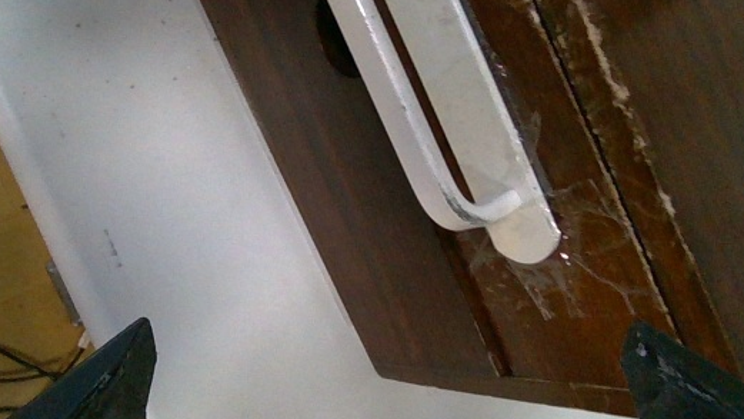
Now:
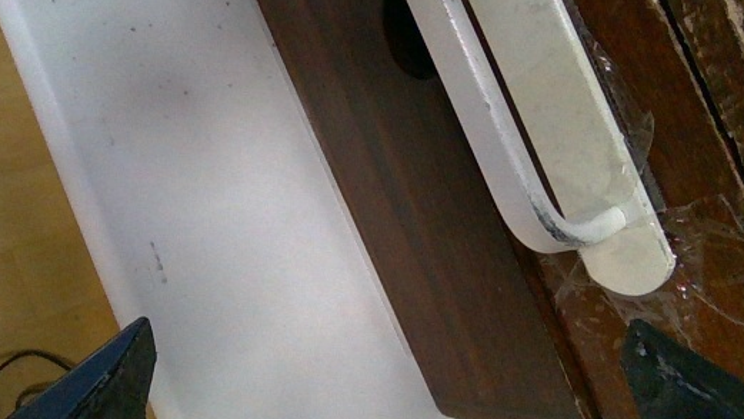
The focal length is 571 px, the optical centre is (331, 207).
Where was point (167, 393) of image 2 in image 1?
hidden
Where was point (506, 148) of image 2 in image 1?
[419, 143]
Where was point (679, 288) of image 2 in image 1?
[563, 256]
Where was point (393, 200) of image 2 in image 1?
[330, 185]
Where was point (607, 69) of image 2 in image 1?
[503, 75]
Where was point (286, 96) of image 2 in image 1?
[229, 88]
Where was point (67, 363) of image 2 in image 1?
[13, 353]
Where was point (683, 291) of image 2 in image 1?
[566, 258]
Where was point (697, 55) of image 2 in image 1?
[569, 66]
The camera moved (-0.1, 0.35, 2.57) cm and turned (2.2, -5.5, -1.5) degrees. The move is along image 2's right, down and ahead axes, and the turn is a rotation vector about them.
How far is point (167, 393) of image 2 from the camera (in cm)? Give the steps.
Same point in image 1: hidden, so can't triangulate
Depth by eye ≈ 26.1 cm
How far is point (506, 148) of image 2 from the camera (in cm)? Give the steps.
Same point in image 1: (419, 143)
Lens distortion: small
Corrected for the turn = (419, 143) rotated by (-2.2, 5.5, 1.5) degrees = (477, 167)
Disparity in x = 477 − 506 = -29 px
Pixels from centre = 477 − 331 = 146 px
Depth = (focal length × move right − pixels from centre × move ahead) ÷ disparity = (571 × (-0.1) − 146 × 2.57) ÷ (-29) = (-57.1 − 375.22) ÷ (-29) = -432.32 ÷ (-29) = 14.9 cm
